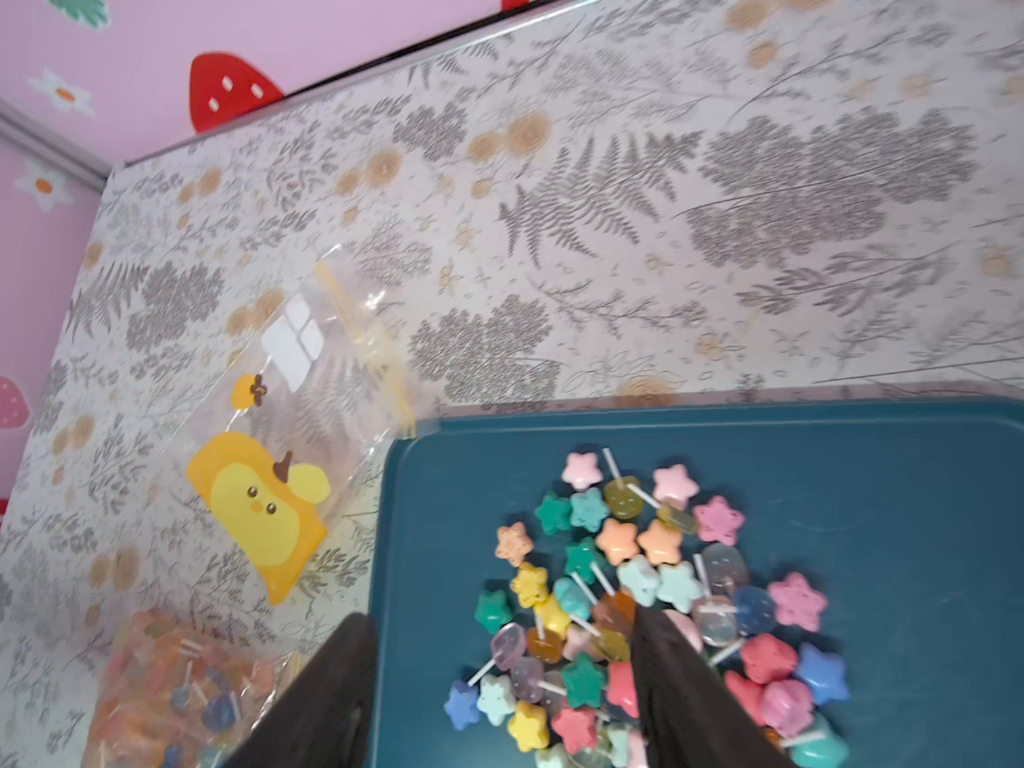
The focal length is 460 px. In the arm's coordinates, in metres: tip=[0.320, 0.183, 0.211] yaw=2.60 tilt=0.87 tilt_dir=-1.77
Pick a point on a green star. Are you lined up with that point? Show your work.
Green star: pixel (583, 676)
Spot straight below the gripper: (623, 589)
Gap right in the image: about -0.022 m
Gap up in the image: about -0.039 m
Image right, in the arm's axes = (cos(yaw), sin(yaw)) = (cos(2.60), sin(2.60)) = (-0.857, 0.516)
Image up, in the arm's axes = (-sin(yaw), cos(yaw)) = (-0.516, -0.857)
Move = gap right * image right + gap up * image up = -0.022 * (-0.857, 0.516) + (-0.039) * (-0.516, -0.857) = (0.039, 0.022) m
New position = tip + move = (0.320, 0.183) + (0.039, 0.022) = (0.359, 0.205) m
Length of the move = sqrt(0.039^2 + 0.022^2) = 0.045 m
Lined up (within 0.02 m)? 0.045 >= 0.02, so no
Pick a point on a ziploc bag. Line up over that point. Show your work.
Ziploc bag: pixel (313, 400)
Spot straight below the gripper: (623, 589)
Gap right in the image: about -0.258 m
Gap up in the image: about 0.136 m
Image right, in the arm's axes = (cos(yaw), sin(yaw)) = (cos(2.60), sin(2.60)) = (-0.857, 0.516)
Image up, in the arm's axes = (-sin(yaw), cos(yaw)) = (-0.516, -0.857)
Move = gap right * image right + gap up * image up = -0.258 * (-0.857, 0.516) + 0.136 * (-0.516, -0.857) = (0.151, -0.250) m
New position = tip + move = (0.320, 0.183) + (0.151, -0.250) = (0.471, -0.067) m
Length of the move = sqrt(0.151^2 + (-0.250)^2) = 0.292 m
Lined up before the move (within 0.02 m)? 0.292 >= 0.02, so no
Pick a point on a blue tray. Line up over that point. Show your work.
Blue tray: pixel (943, 513)
Spot straight below the gripper: (623, 589)
Gap right in the image: about 0.153 m
Gap up in the image: about 0.035 m
Image right, in the arm's axes = (cos(yaw), sin(yaw)) = (cos(2.60), sin(2.60)) = (-0.857, 0.516)
Image up, in the arm's axes = (-sin(yaw), cos(yaw)) = (-0.516, -0.857)
Move = gap right * image right + gap up * image up = 0.153 * (-0.857, 0.516) + 0.035 * (-0.516, -0.857) = (-0.149, 0.049) m
New position = tip + move = (0.320, 0.183) + (-0.149, 0.049) = (0.171, 0.232) m
Length of the move = sqrt((-0.149)^2 + 0.049^2) = 0.157 m
Lined up before the move (within 0.02 m)? 0.157 >= 0.02, so no
